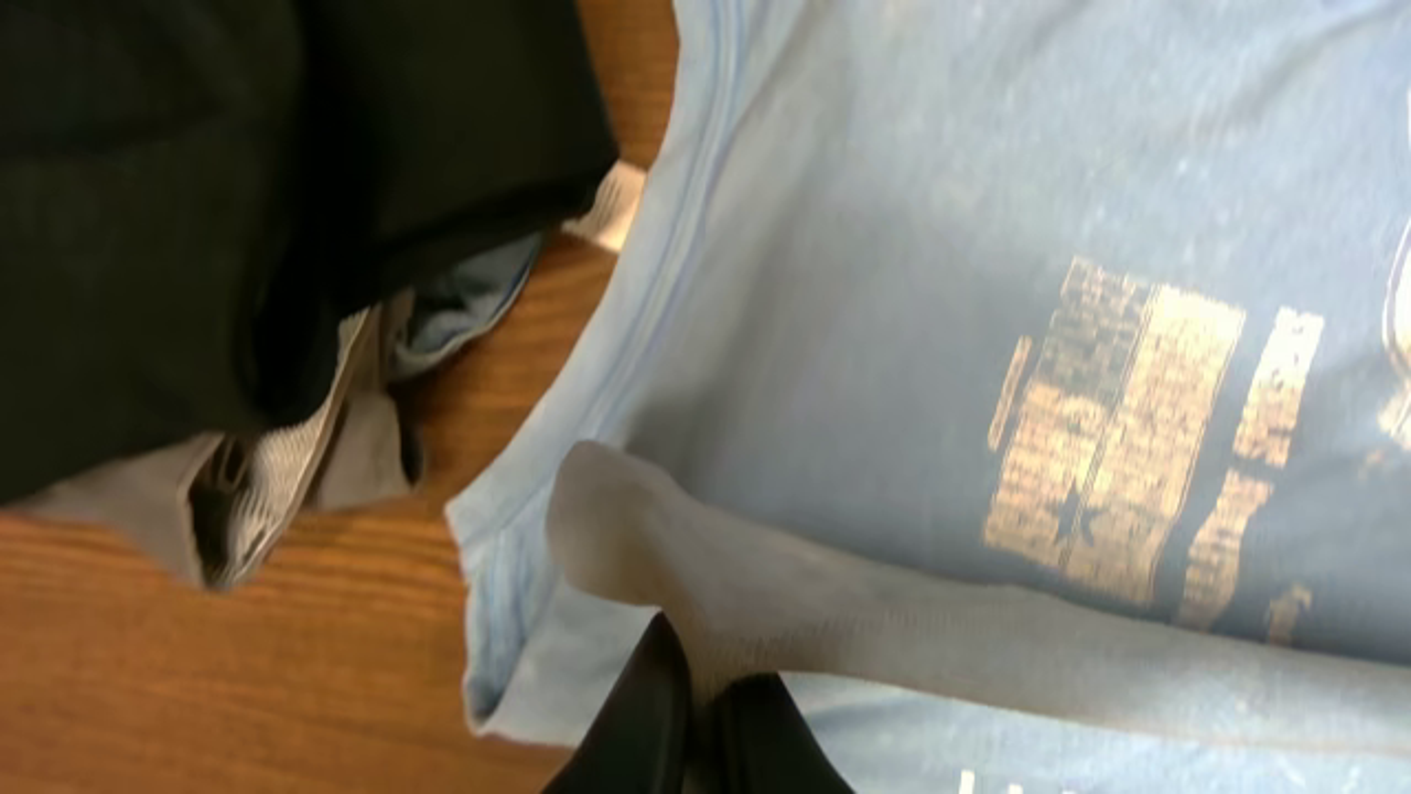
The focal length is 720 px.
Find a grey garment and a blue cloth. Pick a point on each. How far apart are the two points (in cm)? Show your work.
Grey garment: pixel (468, 296), depth ≈ 22.2 cm
Blue cloth: pixel (997, 334), depth ≈ 21.5 cm
Difference across the image ≈ 16.2 cm
Depth difference = 22.2 - 21.5 = 0.7 cm
Distance = √(difference across the image² + depth difference²) = √(16.2² + 0.7²) = 16.2 cm
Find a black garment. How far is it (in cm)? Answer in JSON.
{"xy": [272, 153], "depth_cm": 11.8}
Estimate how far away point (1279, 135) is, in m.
0.202
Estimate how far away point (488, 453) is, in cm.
24.1
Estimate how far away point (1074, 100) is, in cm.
21.0
